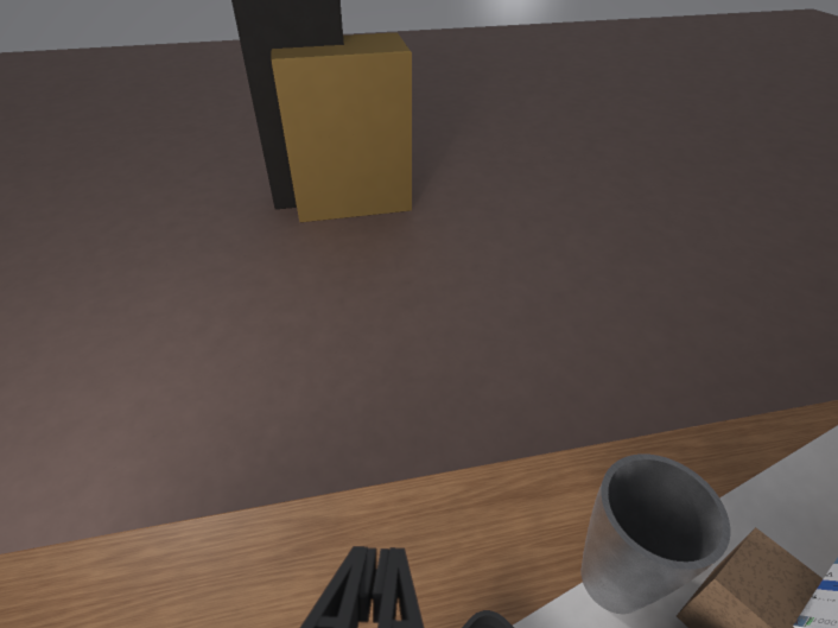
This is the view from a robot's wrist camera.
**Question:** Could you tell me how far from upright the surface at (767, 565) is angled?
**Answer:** 90 degrees

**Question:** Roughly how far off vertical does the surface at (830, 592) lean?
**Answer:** 31 degrees

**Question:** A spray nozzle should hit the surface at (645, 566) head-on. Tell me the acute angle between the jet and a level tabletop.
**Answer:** 3 degrees

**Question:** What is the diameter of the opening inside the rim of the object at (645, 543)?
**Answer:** 65 mm

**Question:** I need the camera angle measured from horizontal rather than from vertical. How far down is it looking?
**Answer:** 42 degrees

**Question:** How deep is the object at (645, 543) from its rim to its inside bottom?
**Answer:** 111 mm

